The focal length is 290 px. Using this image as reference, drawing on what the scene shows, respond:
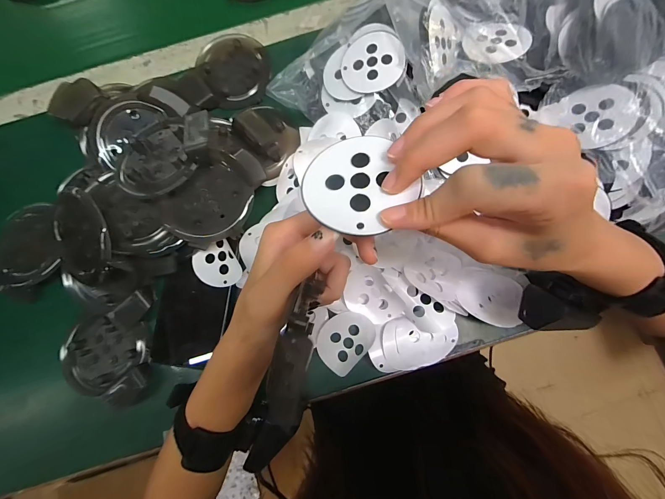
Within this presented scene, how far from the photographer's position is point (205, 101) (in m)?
0.33

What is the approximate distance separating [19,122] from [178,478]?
1.400 ft

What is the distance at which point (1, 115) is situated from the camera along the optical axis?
13.66 inches

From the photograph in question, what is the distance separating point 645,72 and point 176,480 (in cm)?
52.6

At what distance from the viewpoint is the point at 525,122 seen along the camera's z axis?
118 millimetres

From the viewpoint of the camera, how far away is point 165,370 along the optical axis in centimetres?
30.9

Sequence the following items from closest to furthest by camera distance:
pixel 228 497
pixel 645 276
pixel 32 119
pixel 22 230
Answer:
pixel 645 276, pixel 22 230, pixel 32 119, pixel 228 497

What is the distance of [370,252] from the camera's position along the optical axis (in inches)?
7.41

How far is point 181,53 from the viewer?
0.35 metres

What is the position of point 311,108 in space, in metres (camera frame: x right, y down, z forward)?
(-0.022, -0.152, 0.319)

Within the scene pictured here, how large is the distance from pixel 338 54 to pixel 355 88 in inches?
1.74

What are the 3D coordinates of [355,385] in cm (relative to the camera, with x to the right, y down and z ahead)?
(2.3, 13.4, 29.0)

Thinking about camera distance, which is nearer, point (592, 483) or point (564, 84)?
point (564, 84)

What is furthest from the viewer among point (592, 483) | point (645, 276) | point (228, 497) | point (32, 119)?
point (228, 497)

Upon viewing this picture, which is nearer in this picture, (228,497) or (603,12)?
(603,12)

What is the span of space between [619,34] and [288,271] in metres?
0.36

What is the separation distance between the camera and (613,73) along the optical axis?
0.26m

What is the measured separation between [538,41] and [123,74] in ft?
1.48

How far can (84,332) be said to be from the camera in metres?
0.30

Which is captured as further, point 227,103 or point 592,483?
point 592,483

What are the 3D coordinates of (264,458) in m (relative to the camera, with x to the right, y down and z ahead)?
(-0.058, 0.180, 0.254)

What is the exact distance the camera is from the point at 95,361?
0.30m

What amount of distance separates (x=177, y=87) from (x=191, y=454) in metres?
0.35
